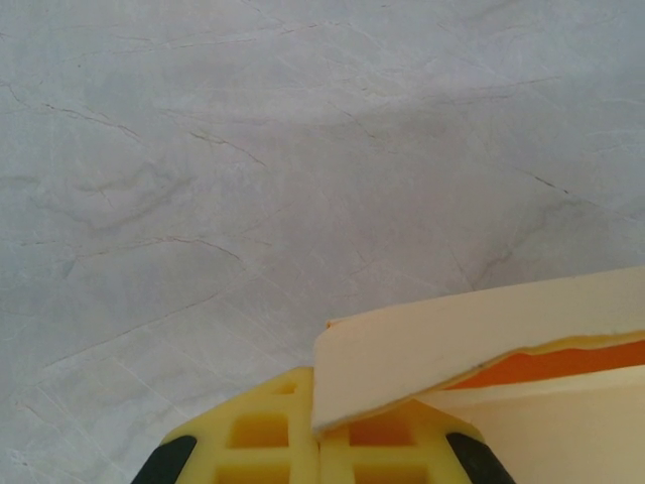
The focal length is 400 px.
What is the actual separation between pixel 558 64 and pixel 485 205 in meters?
0.092

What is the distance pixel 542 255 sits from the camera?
191mm

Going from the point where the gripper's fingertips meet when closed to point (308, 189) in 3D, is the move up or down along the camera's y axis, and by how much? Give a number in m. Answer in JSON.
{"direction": "up", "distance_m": 0.064}

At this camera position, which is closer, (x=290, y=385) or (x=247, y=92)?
(x=290, y=385)

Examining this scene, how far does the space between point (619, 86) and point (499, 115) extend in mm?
63

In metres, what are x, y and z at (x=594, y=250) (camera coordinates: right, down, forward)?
(0.134, 0.003, 0.189)

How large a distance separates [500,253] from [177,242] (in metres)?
0.168

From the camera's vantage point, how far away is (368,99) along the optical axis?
222mm

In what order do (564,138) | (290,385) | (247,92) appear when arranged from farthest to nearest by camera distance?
(247,92)
(564,138)
(290,385)

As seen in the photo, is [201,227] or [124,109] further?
[124,109]

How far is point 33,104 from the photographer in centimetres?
25.1

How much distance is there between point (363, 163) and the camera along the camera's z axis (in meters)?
0.214

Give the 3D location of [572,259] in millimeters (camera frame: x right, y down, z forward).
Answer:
(123, 8, 189)

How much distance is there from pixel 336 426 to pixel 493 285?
15.0 cm

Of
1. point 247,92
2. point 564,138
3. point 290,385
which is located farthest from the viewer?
point 247,92

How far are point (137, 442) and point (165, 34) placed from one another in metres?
0.239

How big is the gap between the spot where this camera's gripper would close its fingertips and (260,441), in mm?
23

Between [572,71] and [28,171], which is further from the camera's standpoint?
[28,171]

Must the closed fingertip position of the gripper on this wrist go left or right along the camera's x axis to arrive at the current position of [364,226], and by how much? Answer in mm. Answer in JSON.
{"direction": "right", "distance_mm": 24}

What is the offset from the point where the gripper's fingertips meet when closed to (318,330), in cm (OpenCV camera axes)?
(0.0, 0.8, 10.3)

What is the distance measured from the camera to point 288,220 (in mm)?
211

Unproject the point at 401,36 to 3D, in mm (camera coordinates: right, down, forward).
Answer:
(50, -121, 229)

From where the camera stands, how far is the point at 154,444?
192mm

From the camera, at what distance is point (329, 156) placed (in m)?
0.217

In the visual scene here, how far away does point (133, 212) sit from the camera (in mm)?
224

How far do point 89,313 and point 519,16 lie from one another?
0.957ft

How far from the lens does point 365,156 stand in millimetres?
214
